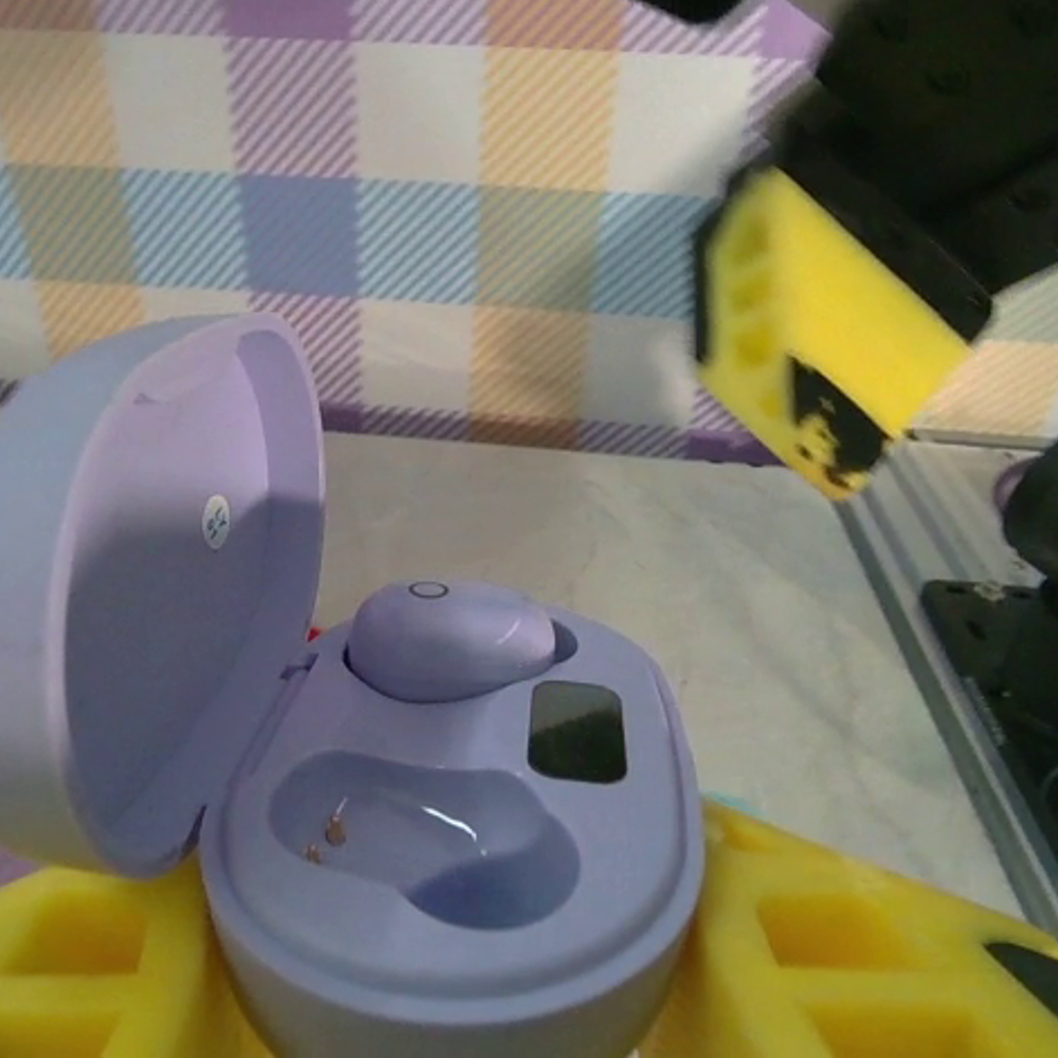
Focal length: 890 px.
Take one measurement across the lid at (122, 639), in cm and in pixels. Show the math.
Actual span ~ 3.9 cm
Edges: (99, 867), (154, 324)
Span in pixels = sqrt((154 - 99)**2 + (867 - 324)**2) = 546 px
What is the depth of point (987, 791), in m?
0.379
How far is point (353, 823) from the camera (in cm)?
7.1
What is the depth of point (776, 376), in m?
0.155
